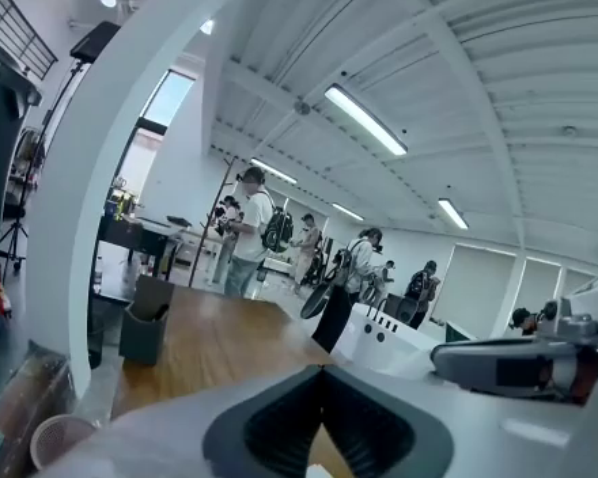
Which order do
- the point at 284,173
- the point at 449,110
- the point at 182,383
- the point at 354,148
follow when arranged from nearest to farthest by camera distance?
the point at 182,383 < the point at 449,110 < the point at 354,148 < the point at 284,173

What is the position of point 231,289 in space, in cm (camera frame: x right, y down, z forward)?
(-67.1, 49.8, 195.2)

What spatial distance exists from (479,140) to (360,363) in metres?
2.849

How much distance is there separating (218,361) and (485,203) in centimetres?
401.9

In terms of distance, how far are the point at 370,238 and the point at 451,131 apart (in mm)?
1562

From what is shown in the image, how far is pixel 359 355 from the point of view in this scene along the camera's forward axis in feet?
6.617

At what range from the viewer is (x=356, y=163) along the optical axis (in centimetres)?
342.1

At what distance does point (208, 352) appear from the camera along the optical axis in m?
0.447

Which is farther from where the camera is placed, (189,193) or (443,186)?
(189,193)

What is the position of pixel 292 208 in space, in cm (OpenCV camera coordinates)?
(-15.6, -77.3, 516.1)

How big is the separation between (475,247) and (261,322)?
4820mm

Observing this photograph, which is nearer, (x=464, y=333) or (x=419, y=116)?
(x=419, y=116)

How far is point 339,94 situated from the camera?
1702mm

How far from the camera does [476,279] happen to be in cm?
334.5

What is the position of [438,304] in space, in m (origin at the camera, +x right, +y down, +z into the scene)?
(3.098, 1.429, 3.837)

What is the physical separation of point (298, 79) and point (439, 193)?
2.839 meters

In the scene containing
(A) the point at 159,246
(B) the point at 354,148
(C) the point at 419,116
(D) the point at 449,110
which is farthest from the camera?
(B) the point at 354,148

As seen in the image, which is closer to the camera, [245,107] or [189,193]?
[245,107]

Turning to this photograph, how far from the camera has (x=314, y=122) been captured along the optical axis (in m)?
2.510

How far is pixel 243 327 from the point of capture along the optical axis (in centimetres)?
64.8

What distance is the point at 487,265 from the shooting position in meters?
3.233

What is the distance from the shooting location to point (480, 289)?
126.40 inches

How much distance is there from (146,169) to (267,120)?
3.632 metres
